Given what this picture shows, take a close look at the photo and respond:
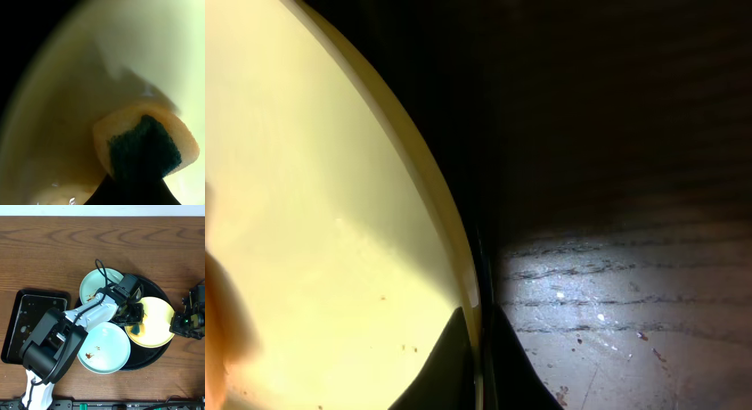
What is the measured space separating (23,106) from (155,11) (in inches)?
2.40

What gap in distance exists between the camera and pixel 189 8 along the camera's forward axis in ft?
0.235

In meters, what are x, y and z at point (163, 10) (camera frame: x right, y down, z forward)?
(0.024, -0.036, 0.070)

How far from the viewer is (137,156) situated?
0.244ft

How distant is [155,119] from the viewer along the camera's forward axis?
0.266ft

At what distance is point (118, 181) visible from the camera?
0.071 m

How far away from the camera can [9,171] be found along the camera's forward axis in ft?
0.265

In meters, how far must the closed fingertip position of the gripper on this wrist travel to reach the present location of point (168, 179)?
0.037

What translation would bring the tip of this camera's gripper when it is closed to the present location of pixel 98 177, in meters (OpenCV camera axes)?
(-0.016, 0.004, 0.002)

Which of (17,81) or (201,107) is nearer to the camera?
(17,81)

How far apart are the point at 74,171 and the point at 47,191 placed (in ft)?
0.049

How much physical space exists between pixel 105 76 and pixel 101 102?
0.012m

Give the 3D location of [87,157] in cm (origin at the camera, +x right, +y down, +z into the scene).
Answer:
(-0.7, 2.6, 9.1)

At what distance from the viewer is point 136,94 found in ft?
0.272

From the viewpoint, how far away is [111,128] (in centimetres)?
8.0

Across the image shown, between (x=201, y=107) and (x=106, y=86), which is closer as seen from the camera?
(x=106, y=86)

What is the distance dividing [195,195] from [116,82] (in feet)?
0.378

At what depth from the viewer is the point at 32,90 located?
0.233ft

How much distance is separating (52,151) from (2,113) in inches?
1.03

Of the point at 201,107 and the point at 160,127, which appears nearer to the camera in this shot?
the point at 160,127

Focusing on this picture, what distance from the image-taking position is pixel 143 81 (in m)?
0.081

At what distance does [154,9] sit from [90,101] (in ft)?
0.148

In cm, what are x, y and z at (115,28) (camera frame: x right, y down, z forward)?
(0.5, -2.7, 6.8)

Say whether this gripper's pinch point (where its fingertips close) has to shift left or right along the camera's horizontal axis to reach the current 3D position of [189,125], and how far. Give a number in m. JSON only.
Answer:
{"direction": "right", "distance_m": 0.037}
